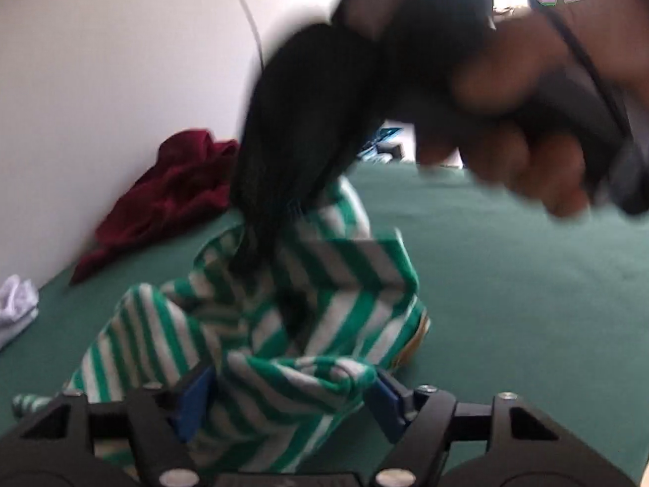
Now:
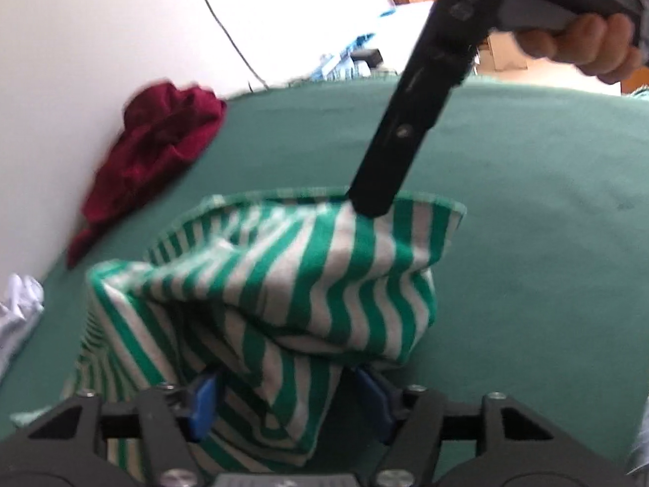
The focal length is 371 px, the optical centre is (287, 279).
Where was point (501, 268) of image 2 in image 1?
[529, 318]
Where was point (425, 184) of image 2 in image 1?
[458, 251]
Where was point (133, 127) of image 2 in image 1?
[167, 165]
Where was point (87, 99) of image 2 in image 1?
[127, 127]
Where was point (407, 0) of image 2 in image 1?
hidden
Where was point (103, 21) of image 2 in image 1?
[160, 56]
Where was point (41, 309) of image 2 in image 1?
[34, 315]
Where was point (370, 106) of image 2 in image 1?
[406, 187]
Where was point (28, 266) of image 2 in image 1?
[29, 272]
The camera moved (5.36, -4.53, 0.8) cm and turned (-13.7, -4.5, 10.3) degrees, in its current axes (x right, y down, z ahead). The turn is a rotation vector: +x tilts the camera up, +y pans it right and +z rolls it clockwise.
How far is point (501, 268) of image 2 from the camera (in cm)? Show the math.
Match in image 1: (529, 318)
Lens distortion: too large to triangulate
Estimated depth ≈ 18.1 cm
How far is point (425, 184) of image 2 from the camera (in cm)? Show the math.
Match in image 1: (458, 251)
Lens distortion: too large to triangulate
Estimated depth ≈ 24.8 cm
